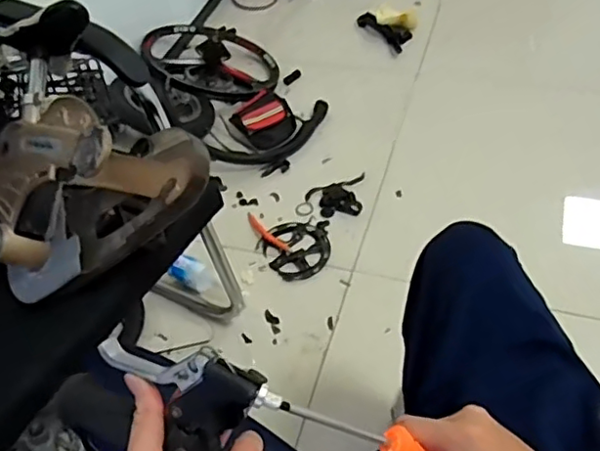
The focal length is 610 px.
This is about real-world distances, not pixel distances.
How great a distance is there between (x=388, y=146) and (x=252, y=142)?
14.38 inches

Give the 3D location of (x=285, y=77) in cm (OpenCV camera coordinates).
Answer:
(-4.5, -44.2, 188.2)

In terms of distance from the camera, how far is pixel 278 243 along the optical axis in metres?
1.439

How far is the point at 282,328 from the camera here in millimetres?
1276

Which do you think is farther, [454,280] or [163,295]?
[163,295]

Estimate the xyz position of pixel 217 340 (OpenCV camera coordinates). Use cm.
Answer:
(-17.6, 24.6, 126.3)

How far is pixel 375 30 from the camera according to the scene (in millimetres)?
2017

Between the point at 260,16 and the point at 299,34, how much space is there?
7.31 inches

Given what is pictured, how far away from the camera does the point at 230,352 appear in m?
1.243

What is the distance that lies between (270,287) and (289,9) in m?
1.224

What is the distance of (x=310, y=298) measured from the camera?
52.03 inches

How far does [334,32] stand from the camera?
2.071 meters

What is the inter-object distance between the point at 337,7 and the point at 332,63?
0.334m

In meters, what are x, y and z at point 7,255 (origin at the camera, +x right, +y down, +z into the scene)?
(-0.362, 0.038, 0.736)

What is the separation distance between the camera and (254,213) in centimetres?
150.9

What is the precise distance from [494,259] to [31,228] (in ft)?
1.848

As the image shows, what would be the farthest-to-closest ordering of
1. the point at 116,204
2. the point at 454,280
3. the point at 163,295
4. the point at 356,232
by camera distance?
the point at 356,232, the point at 163,295, the point at 116,204, the point at 454,280

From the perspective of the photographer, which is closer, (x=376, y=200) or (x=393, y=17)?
(x=376, y=200)

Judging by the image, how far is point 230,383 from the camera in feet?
1.111

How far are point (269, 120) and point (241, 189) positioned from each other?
0.752 ft

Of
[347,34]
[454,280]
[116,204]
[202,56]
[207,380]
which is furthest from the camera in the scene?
[347,34]

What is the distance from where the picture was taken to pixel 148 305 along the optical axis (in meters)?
1.302

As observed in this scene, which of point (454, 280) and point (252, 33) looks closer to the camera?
point (454, 280)
